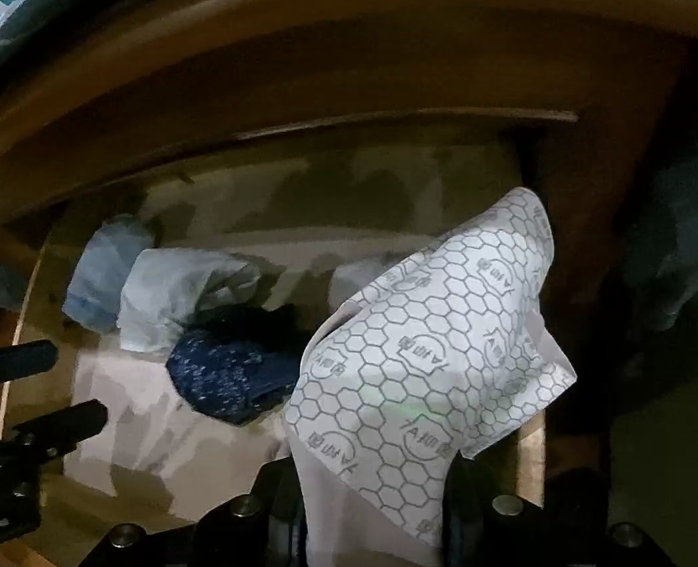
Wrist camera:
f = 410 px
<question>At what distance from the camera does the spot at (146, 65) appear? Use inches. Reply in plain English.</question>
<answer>Seen from the camera, the spot at (146, 65) lies at a depth of 3.0 in.</answer>
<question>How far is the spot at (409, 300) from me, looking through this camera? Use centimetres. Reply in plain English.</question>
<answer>The camera sees the spot at (409, 300) at a depth of 10.2 cm.</answer>
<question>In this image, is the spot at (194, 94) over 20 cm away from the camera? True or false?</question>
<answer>false</answer>
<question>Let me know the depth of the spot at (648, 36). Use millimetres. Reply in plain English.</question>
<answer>From the lens, the spot at (648, 36) is about 74 mm away.</answer>
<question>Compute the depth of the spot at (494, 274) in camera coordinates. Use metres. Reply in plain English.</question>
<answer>The spot at (494, 274) has a depth from the camera of 0.107 m.</answer>
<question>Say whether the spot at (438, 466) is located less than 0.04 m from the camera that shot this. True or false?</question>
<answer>false</answer>
